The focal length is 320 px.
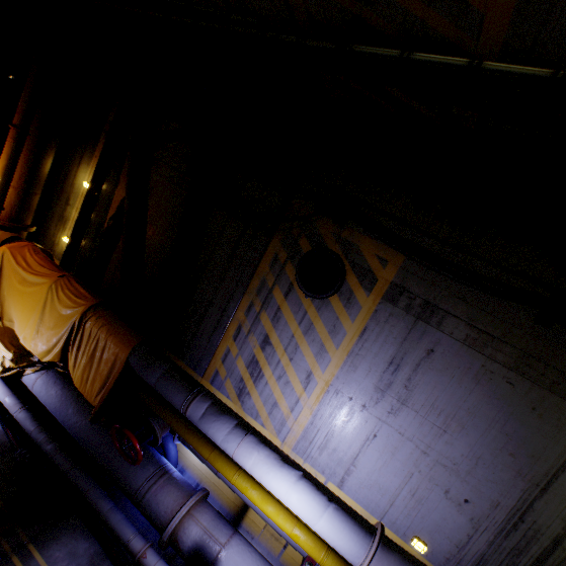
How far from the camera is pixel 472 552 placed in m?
4.28

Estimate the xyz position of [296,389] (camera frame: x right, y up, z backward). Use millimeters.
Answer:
(227, -1792, -5356)

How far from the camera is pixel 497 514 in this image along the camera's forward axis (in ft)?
13.7

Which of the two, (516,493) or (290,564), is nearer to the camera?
(516,493)

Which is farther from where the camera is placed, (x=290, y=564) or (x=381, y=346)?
(x=290, y=564)

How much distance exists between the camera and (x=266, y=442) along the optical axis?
4.44 meters

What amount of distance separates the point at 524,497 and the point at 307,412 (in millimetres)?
3045

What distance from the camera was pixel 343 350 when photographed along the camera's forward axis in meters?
5.08

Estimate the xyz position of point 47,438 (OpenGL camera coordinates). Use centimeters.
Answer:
(-391, -260, -529)

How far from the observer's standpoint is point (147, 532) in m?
4.96

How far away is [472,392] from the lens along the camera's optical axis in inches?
172

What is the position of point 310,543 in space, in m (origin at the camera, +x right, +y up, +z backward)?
(0.36, -3.38, -4.07)

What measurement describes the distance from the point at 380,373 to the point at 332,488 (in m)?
2.04

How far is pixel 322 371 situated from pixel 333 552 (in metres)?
2.34

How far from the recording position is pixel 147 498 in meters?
4.88

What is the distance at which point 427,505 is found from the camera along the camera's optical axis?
178 inches

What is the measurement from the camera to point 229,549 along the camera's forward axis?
453 centimetres

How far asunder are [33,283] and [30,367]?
1594 millimetres

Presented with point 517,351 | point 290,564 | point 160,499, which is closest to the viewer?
point 517,351

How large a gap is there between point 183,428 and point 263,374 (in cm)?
152

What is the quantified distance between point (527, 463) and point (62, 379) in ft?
24.8

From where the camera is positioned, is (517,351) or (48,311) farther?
(48,311)

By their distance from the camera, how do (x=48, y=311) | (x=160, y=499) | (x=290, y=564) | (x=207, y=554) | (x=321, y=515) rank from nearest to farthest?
1. (x=321, y=515)
2. (x=207, y=554)
3. (x=160, y=499)
4. (x=290, y=564)
5. (x=48, y=311)
